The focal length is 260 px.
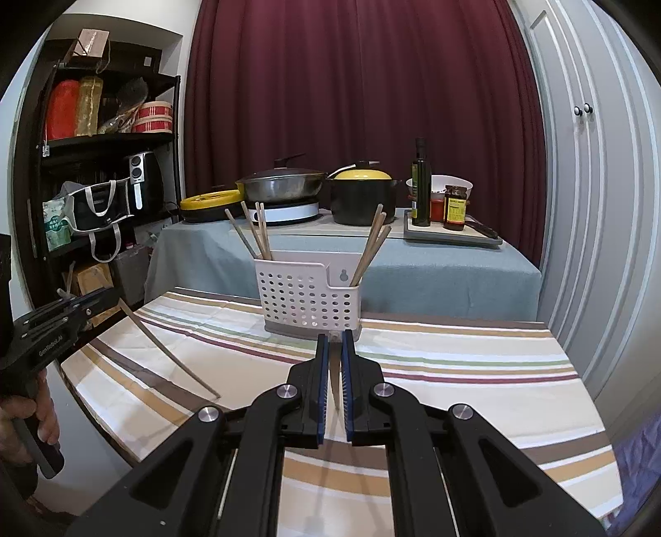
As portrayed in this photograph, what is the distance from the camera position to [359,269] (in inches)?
14.79

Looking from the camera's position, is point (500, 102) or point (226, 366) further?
point (500, 102)

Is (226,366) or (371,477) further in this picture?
(226,366)

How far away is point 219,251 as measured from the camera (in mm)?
750

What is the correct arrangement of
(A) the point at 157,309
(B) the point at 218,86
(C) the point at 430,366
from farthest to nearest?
(B) the point at 218,86
(A) the point at 157,309
(C) the point at 430,366

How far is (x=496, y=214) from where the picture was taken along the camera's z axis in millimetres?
907

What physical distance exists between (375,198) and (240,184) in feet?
1.469

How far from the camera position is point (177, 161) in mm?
1033

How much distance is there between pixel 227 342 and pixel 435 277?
18.91 inches

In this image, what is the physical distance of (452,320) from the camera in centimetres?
47.3

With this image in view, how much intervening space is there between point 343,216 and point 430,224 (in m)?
0.269

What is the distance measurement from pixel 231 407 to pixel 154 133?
1.210m

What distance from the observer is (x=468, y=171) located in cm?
89.8

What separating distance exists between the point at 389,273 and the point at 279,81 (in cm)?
109.4

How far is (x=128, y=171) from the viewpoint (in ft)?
2.631

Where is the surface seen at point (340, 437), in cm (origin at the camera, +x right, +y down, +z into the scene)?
(1.1, 19.6, 24.6)

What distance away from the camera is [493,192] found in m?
0.881

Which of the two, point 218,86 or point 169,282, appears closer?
point 169,282

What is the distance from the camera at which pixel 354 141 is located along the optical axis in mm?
1054

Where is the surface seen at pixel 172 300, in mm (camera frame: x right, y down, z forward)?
(-447, 85, 611)

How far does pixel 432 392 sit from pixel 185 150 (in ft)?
4.845

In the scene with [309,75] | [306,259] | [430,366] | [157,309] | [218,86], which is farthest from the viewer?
[218,86]

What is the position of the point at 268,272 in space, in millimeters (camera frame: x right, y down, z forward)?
(-107, 7, 426)
